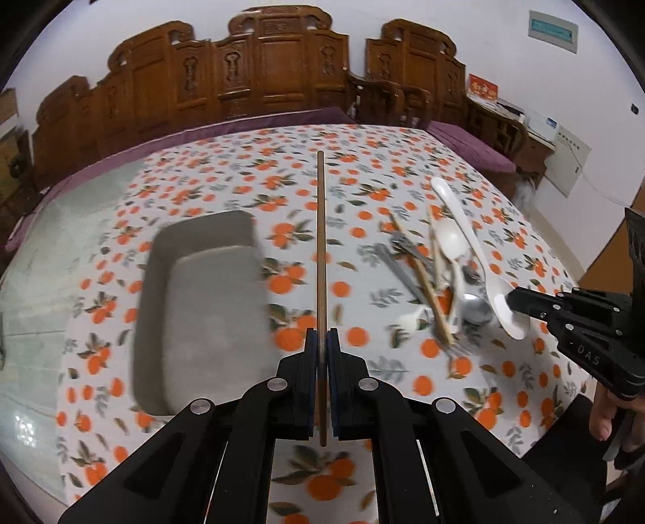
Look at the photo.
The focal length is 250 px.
The surface at (381, 294) is at a depth of 10.4 inches.
The surface at (155, 387) is at a depth of 6.5 inches.
When the surface at (120, 301) and the surface at (253, 126) are compared by camera distance, the farther is the surface at (253, 126).
The segment joining the surface at (381, 294) and the surface at (145, 163) has a length of 25.6 inches.
Relative to the surface at (392, 403), the surface at (145, 163) is further back by 16.2 inches.
The z-distance from the camera to the surface at (211, 218) is 10.1 inches.
The 3D distance between the surface at (120, 301) and the surface at (253, 126) comes to 37.3 inches.
